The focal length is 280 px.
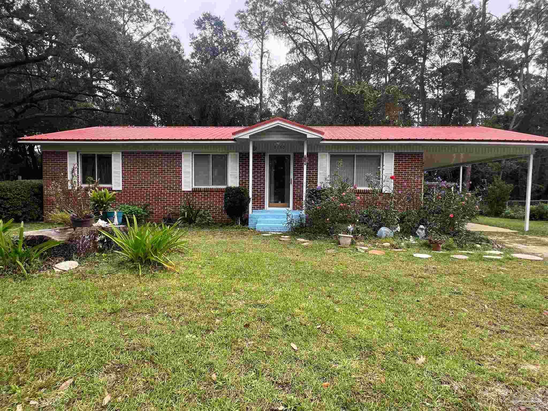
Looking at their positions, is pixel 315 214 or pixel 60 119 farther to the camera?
pixel 60 119

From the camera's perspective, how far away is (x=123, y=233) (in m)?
5.32

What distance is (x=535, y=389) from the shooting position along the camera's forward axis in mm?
2049

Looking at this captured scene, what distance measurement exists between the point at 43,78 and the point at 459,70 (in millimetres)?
30520

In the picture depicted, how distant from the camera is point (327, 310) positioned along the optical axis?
10.6 feet

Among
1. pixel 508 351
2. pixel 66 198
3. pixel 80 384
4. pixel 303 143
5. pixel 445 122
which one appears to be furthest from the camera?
pixel 445 122

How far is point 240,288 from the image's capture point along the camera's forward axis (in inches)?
153

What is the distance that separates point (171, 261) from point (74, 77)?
17435mm

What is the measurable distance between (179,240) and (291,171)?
5125mm

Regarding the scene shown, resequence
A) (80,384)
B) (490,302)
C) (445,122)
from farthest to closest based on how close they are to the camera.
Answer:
1. (445,122)
2. (490,302)
3. (80,384)

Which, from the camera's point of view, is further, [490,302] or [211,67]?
[211,67]

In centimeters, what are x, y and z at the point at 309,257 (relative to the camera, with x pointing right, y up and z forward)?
(72, -105, 571)

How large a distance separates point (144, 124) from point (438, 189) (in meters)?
20.5

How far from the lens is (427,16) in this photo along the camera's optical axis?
947 inches

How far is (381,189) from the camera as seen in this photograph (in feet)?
29.9

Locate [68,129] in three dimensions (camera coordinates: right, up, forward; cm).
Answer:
(-1615, 596, 2206)

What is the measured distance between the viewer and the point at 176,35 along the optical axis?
79.6 ft

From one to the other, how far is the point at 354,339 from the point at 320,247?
3953mm

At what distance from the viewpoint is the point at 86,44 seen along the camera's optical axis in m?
14.6

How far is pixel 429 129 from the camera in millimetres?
11617

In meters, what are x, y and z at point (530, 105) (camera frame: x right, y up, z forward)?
(23.52, 9.17, 25.78)

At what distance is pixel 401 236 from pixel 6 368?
26.7 feet

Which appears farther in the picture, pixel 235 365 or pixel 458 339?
pixel 458 339
